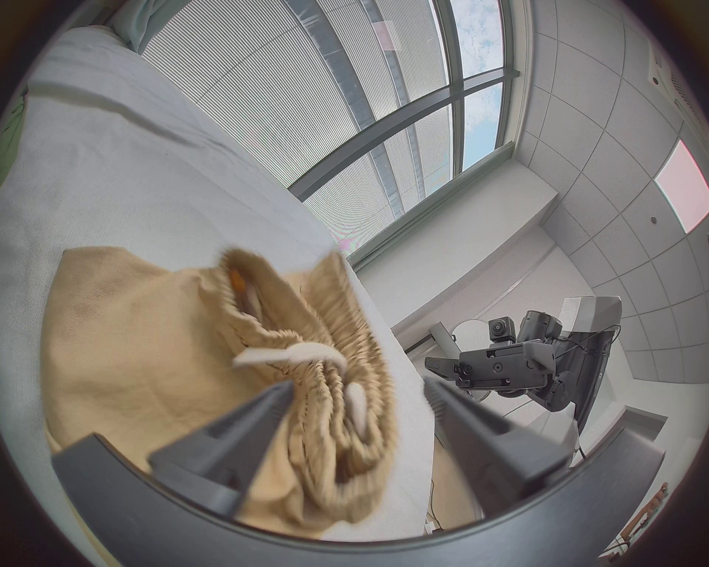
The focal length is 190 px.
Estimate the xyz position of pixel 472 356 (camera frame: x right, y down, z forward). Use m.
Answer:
(0.147, 0.090, 0.206)

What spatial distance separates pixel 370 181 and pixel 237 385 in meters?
1.67

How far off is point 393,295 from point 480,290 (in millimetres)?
1330

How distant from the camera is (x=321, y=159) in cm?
119.1

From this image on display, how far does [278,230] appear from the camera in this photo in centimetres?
49.7

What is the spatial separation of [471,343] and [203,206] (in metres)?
2.72

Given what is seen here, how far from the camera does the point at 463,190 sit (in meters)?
1.92

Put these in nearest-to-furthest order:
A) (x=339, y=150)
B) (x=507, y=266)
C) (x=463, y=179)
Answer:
1. (x=339, y=150)
2. (x=463, y=179)
3. (x=507, y=266)

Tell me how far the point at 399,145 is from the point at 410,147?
0.407 ft

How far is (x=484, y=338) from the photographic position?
210.4cm

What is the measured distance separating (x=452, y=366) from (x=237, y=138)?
1.31 meters

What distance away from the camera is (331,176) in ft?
4.01

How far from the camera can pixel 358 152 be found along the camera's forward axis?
1157 millimetres

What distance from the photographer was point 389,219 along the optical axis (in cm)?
197.2

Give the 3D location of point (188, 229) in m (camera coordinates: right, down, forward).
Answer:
(-0.222, -0.073, 0.201)

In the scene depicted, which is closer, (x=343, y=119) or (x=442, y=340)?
(x=343, y=119)

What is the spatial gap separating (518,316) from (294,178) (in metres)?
3.01

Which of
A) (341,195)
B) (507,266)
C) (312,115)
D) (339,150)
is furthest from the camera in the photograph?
(507,266)

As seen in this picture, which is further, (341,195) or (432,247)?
(432,247)

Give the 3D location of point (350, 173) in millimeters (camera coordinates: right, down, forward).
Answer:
(-25, -842, 1331)

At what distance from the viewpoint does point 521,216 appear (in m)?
1.68

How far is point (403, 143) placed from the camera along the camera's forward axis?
1310 mm

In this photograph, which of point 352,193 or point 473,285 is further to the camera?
point 473,285
